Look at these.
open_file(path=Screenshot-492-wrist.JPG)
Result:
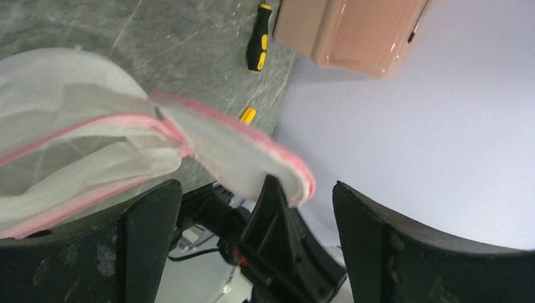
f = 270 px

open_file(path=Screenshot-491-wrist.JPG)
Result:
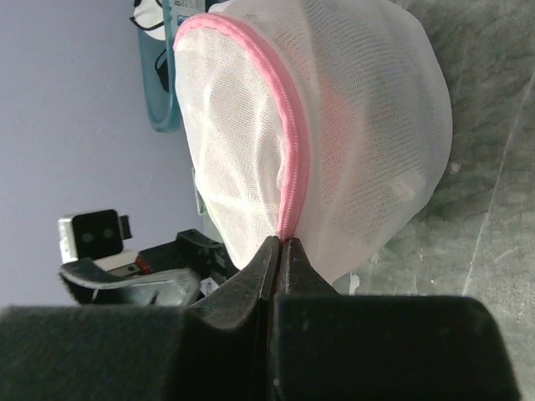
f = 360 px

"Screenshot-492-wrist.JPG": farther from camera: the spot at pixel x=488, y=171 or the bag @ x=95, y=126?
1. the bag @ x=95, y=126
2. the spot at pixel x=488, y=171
2.
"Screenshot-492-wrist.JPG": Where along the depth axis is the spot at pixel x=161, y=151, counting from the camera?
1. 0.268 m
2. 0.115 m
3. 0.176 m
1.
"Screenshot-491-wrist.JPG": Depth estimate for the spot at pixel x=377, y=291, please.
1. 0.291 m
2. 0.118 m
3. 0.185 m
1.
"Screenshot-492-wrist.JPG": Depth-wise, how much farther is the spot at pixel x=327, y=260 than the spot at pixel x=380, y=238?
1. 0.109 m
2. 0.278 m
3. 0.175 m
3.
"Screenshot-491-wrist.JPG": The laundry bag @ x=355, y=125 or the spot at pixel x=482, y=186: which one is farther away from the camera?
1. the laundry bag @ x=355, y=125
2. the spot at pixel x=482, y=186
2.
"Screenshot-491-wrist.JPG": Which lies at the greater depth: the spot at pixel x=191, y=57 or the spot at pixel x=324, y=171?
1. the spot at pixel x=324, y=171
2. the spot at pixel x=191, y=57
2.
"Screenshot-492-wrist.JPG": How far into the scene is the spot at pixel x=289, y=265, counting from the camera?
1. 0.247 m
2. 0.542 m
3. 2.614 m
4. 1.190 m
1.
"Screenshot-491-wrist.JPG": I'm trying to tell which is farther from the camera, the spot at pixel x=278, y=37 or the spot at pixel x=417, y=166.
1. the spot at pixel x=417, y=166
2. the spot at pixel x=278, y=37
1.
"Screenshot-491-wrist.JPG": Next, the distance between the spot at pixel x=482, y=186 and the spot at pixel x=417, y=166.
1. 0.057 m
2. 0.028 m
1.
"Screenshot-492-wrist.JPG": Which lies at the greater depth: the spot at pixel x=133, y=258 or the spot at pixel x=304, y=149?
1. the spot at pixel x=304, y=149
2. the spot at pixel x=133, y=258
1.
